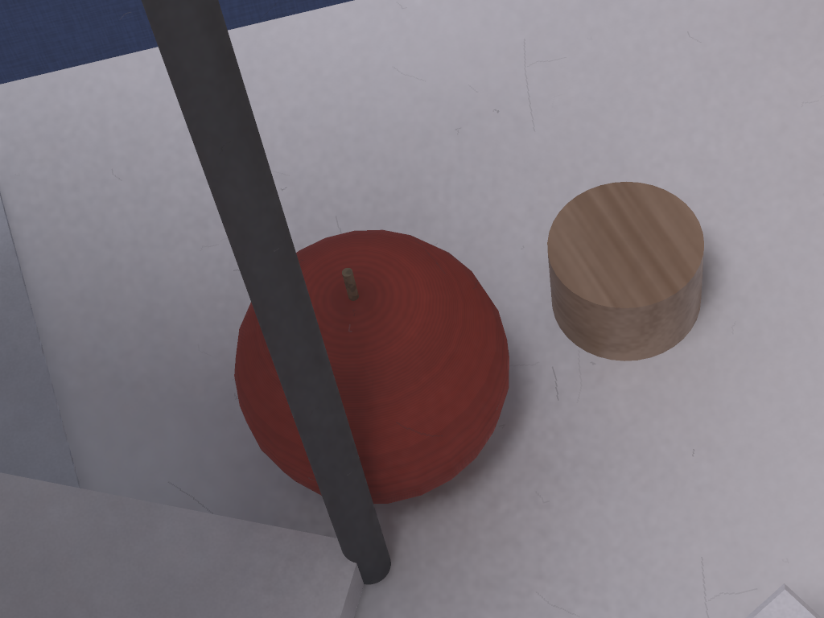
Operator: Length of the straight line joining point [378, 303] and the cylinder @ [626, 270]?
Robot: I'd say 7.7 cm.
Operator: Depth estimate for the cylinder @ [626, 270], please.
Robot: Somewhere near 42.0 cm.
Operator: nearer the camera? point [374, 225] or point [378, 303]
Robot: Point [378, 303], by the look of it.
